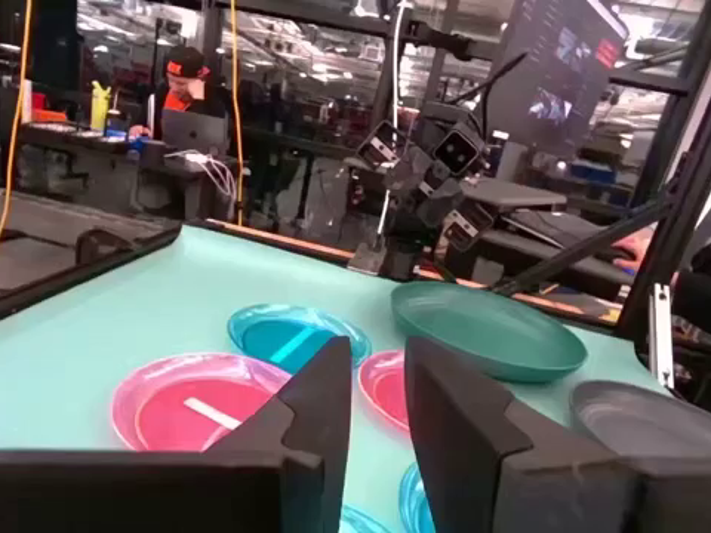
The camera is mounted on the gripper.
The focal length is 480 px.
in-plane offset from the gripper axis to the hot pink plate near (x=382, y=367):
right 4.1 cm, down 19.7 cm
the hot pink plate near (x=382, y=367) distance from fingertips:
37.8 cm
